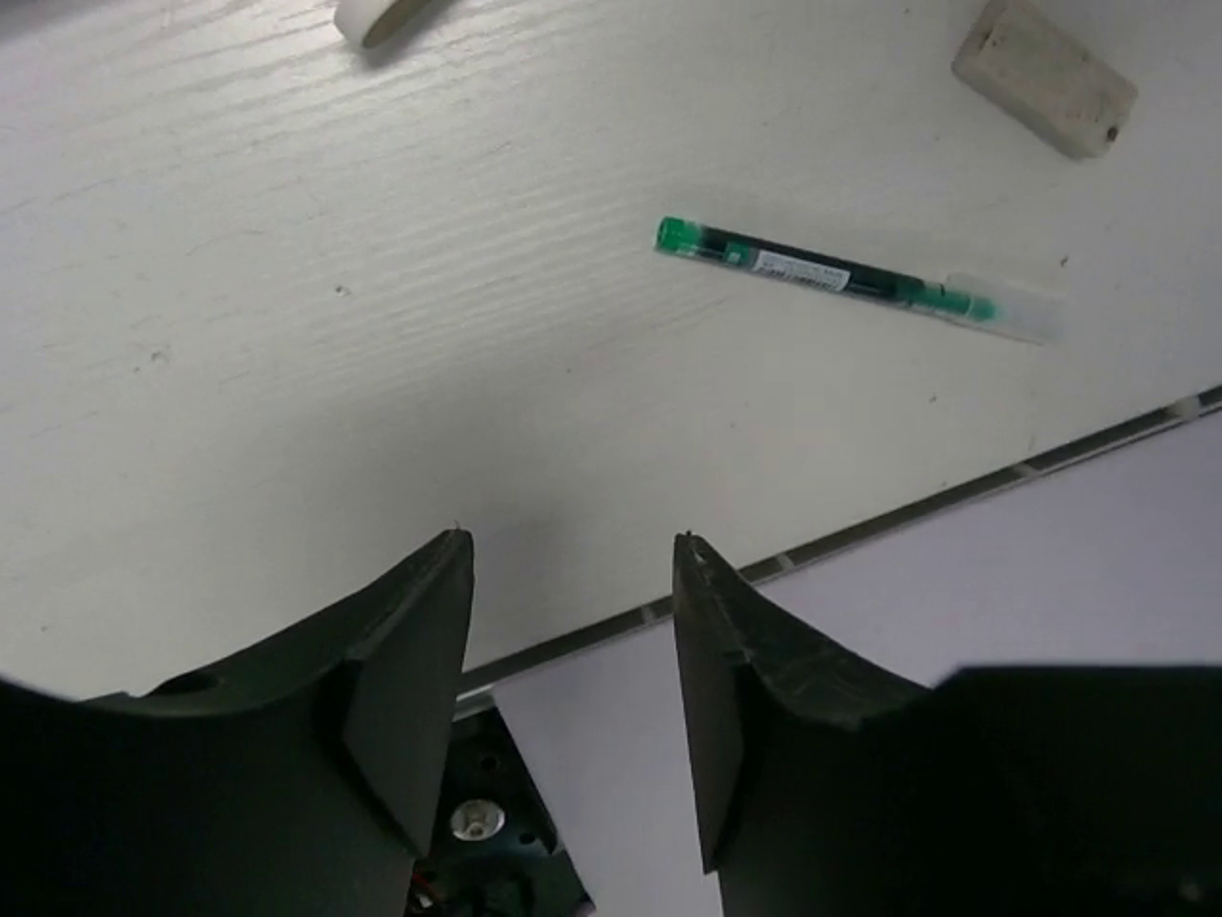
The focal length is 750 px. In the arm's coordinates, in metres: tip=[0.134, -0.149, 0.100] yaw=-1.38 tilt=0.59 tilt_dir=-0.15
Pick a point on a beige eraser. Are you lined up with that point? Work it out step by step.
Beige eraser: at (1016, 58)
Spot straight below the gripper: (519, 425)
Offset right in the image ≈ 0.141 m
Offset up in the image ≈ 0.103 m
Image right, in the arm's axes = (cos(yaw), sin(yaw)) = (cos(-1.38), sin(-1.38)) = (0.190, -0.982)
Image up, in the arm's axes = (-sin(yaw), cos(yaw)) = (0.982, 0.190)
Move = offset right × image right + offset up × image up = 0.141 × (0.190, -0.982) + 0.103 × (0.982, 0.190) = (0.128, -0.119) m
Target = tip + move = (0.134, -0.149) + (0.128, -0.119) = (0.262, -0.268) m
Distance to move = √(0.128² + (-0.119)²) = 0.175 m
Lined up (within 0.02 m)? 0.175 ≥ 0.02, so no
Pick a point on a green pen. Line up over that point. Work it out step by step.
Green pen: at (680, 237)
Spot straight below the gripper: (519, 425)
Offset right in the image ≈ 0.047 m
Offset up in the image ≈ 0.055 m
Image right, in the arm's axes = (cos(yaw), sin(yaw)) = (cos(-1.38), sin(-1.38)) = (0.190, -0.982)
Image up, in the arm's axes = (-sin(yaw), cos(yaw)) = (0.982, 0.190)
Move = offset right × image right + offset up × image up = 0.047 × (0.190, -0.982) + 0.055 × (0.982, 0.190) = (0.063, -0.036) m
Target = tip + move = (0.134, -0.149) + (0.063, -0.036) = (0.197, -0.185) m
Distance to move = √(0.063² + (-0.036)²) = 0.073 m
Lined up already (within 0.02 m)? 0.073 ≥ 0.02, so no
